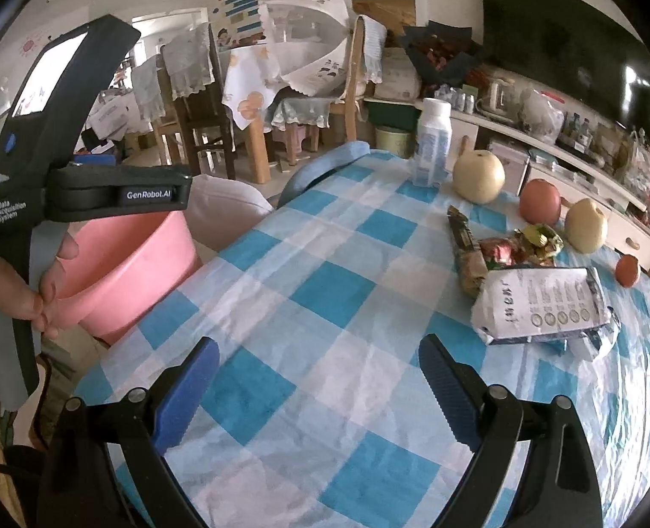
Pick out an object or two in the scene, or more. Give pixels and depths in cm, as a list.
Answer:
- white printed packet (541, 305): 14.6 cm
- bin (127, 266): 17.5 cm
- reddish fruit (539, 202): 27.0 cm
- counter (468, 118): 96.4 cm
- white bottle (432, 143): 31.3 cm
- long dark wrapper (464, 249): 24.2 cm

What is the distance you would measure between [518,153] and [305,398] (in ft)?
4.376

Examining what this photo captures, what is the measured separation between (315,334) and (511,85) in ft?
4.989

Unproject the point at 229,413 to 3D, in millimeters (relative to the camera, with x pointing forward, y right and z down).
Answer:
(146, -63, 99)

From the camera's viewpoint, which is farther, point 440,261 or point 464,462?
point 440,261

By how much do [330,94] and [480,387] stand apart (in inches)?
56.81

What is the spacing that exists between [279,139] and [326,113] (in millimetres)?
489

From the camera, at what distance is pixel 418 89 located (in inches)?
44.36

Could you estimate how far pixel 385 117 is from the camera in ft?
4.246

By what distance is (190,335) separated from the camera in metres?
0.190

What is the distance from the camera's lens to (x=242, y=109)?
1063 millimetres

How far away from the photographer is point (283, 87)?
117.3 centimetres

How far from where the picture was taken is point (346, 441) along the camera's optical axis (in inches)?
5.25

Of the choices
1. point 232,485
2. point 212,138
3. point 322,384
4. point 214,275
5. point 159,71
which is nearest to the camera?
point 232,485

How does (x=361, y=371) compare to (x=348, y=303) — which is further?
(x=348, y=303)

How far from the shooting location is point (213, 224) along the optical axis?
0.383 metres

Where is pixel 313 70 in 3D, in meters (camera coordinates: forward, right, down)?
(0.965, -0.047, -0.887)

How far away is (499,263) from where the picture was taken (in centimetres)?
22.0
